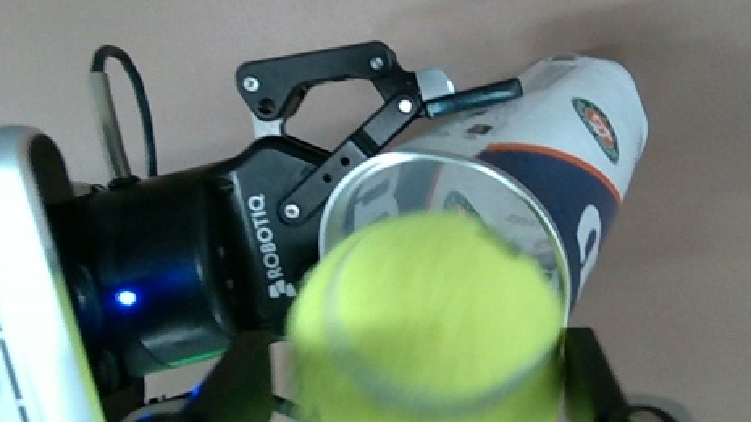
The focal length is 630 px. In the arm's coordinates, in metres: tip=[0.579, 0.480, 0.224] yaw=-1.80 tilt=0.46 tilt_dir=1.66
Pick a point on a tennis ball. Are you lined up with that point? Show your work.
Tennis ball: at (423, 333)
Where the gripper would land: (416, 350)
Gap right in the image ≈ 0.013 m
Gap up in the image ≈ 0.019 m
Image right, in the arm's axes = (cos(yaw), sin(yaw)) = (cos(-1.80), sin(-1.80)) = (-0.227, -0.974)
Image up, in the arm's axes = (-sin(yaw), cos(yaw)) = (0.974, -0.227)
Move = gap right × image right + gap up × image up = 0.013 × (-0.227, -0.974) + 0.019 × (0.974, -0.227) = (0.016, -0.017) m
Goal = tip + move = (0.579, 0.480) + (0.016, -0.017) = (0.595, 0.463) m
Distance to move = √(0.016² + (-0.017)²) = 0.023 m
Lined up (within 0.02 m)? 0.023 ≥ 0.02, so no
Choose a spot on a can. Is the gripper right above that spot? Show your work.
Can: at (541, 164)
Where the gripper would land: (416, 350)
Gap right in the image ≈ 0.020 m
Gap up in the image ≈ 0.042 m
Image right, in the arm's axes = (cos(yaw), sin(yaw)) = (cos(-1.80), sin(-1.80)) = (-0.227, -0.974)
Image up, in the arm's axes = (-sin(yaw), cos(yaw)) = (0.974, -0.227)
Move = gap right × image right + gap up × image up = 0.020 × (-0.227, -0.974) + 0.042 × (0.974, -0.227) = (0.036, -0.029) m
Goal = tip + move = (0.579, 0.480) + (0.036, -0.029) = (0.615, 0.451) m
Distance to move = √(0.036² + (-0.029)²) = 0.046 m
Lined up (within 0.02 m)? 0.046 ≥ 0.02, so no
